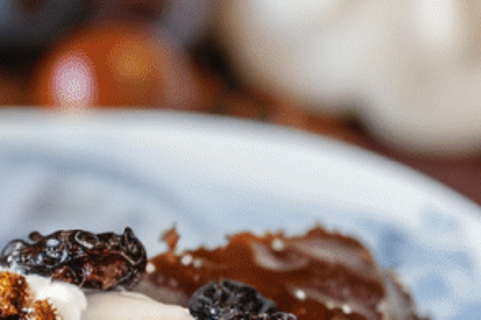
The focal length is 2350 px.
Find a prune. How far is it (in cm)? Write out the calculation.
Position in the image: (79, 258)
Edges: (0, 255), (145, 261)
Apparent size = sqrt((145 - 0)**2 + (261 - 255)**2) = 145 px
True size ~ 2.2 cm
Depth = focal length * true size / apparent size = 2350 * 2.2 / 145 = 35.7 cm
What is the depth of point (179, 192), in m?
0.453
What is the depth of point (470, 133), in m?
0.522
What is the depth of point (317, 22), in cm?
52.7
